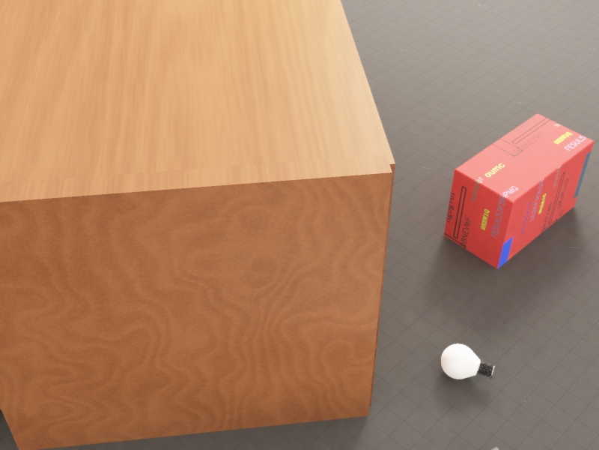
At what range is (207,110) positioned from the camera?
19.37 inches

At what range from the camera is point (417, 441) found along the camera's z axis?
588mm

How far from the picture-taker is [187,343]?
1.717ft

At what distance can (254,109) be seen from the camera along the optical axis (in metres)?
0.492

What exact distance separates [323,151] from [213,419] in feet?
0.777

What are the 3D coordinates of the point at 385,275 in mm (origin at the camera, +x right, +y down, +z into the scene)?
(78, 46, 715)

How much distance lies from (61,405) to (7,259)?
5.63 inches

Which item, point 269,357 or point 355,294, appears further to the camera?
point 269,357

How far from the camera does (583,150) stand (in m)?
0.723

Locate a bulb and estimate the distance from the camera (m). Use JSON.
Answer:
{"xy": [463, 363], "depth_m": 0.612}

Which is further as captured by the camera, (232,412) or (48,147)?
(232,412)

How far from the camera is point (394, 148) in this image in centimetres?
85.7

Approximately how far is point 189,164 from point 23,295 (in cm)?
13.1

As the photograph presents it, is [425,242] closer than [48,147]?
No

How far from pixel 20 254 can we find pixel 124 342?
3.82 inches

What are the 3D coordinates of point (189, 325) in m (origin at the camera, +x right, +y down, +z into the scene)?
(-0.072, 0.065, 0.511)

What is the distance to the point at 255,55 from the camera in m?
0.541

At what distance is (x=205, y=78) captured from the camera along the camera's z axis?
52.0 cm
